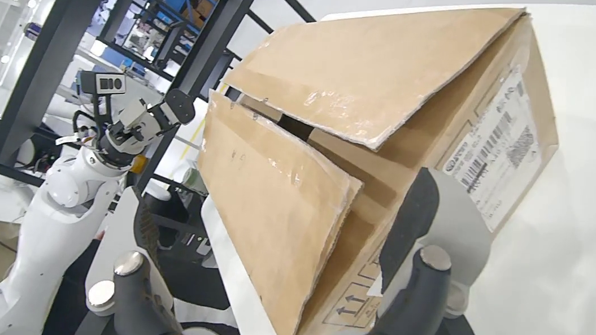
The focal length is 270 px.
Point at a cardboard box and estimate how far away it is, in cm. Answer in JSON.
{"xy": [331, 226], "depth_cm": 15.5}
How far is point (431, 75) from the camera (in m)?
0.150
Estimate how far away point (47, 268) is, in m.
0.448
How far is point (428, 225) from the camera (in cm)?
7.7
